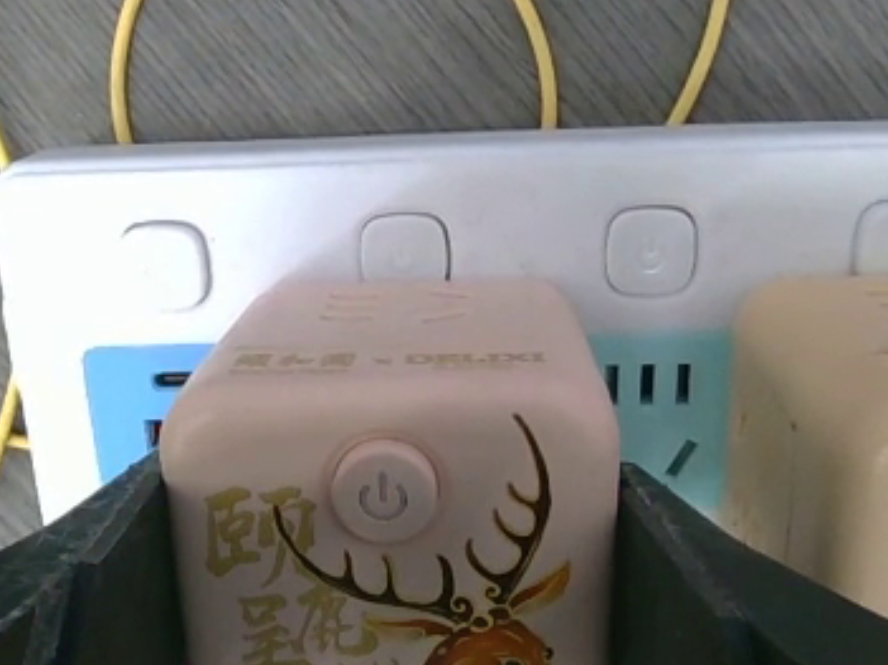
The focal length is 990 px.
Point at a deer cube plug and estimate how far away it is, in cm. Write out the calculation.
Location: (393, 453)
Edges: (173, 524), (613, 524)
Apparent size = 613 − 173 = 440 px
Physical size ≈ 5.5 cm
Depth = focal length × physical size ÷ apparent size = 990 × 5.5 ÷ 440 = 12.4 cm
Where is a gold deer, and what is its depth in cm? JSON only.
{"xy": [487, 653], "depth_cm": 12.8}
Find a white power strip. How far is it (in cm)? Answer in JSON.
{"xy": [132, 251], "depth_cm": 17.1}
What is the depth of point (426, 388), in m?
0.121
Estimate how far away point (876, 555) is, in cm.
11.9
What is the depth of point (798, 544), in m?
0.137
